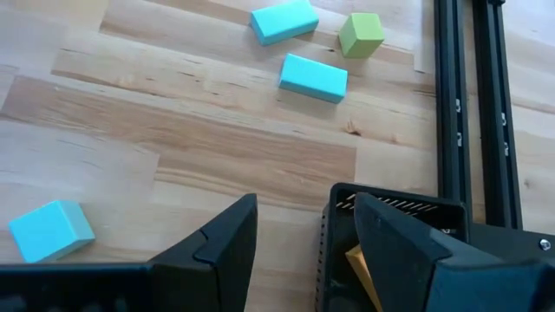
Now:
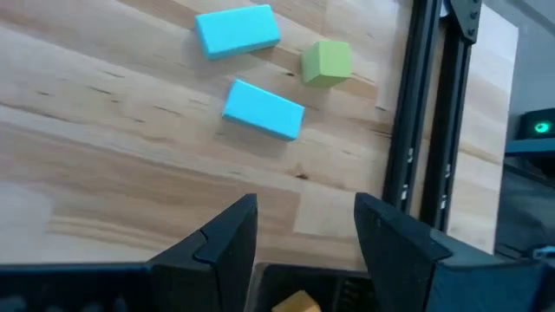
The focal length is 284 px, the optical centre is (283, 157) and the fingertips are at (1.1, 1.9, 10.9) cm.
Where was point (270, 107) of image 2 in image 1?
[318, 71]
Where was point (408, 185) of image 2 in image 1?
[462, 133]
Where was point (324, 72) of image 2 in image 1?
[360, 36]
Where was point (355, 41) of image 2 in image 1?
[383, 17]
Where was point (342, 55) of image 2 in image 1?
[374, 23]
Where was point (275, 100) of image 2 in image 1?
[321, 67]
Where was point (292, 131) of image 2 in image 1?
[339, 90]
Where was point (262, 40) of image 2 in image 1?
[304, 22]
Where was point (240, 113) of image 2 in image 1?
[293, 79]
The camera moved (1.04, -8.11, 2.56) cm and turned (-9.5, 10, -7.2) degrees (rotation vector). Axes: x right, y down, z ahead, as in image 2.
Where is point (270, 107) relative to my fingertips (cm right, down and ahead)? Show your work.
Same point in image 1: (318, 71)
Lens distortion: small
With the camera's turn undone = (318, 71) rotated by (9.5, -10, 7.2) degrees = (283, 20)
Parallax in y = 20 - 107 = -87 px
Pixels from centre = 20 - 157 = -137 px
Depth = (focal length * move down - pixels from centre * move ahead) / parallax = (284 * (-8.11) - (-137) * 2.56) / (-87) = (-2303.24 - (-350.72)) / (-87) = -1952.52 / (-87) = 22.4 cm
Right of the camera = (x - centre x) * depth / focal length = (270 - 283) * 22.4 / 284 = -1.0 cm
Down from the camera = (y - centre y) * depth / focal length = (107 - 157) * 22.4 / 284 = -3.9 cm
From the fingertips = (right, down, depth) - fingertips = (-1.0, -3.9, 22.4) - (1.1, 1.9, 10.9) = (-2.1, -5.8, 11.5) cm
Is that point where the fingertips would close? no
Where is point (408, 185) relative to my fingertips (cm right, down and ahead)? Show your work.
Same point in image 1: (462, 133)
Lens distortion: small
With the camera's turn undone = (462, 133) rotated by (9.5, -10, 7.2) degrees = (406, 107)
Parallax in y = 107 - 185 = -78 px
Pixels from centre = 107 - 157 = -50 px
Depth = (focal length * move down - pixels from centre * move ahead) / parallax = (284 * (-8.11) - (-50) * 2.56) / (-78) = (-2303.24 - (-128)) / (-78) = -2175.24 / (-78) = 27.9 cm
Right of the camera ~ 12.4 cm
Down from the camera ~ 2.8 cm
From the fingertips = (right, down, depth) - fingertips = (12.4, 2.8, 27.9) - (1.1, 1.9, 10.9) = (11.3, 0.9, 17.0) cm
Is that point where the fingertips would close? no
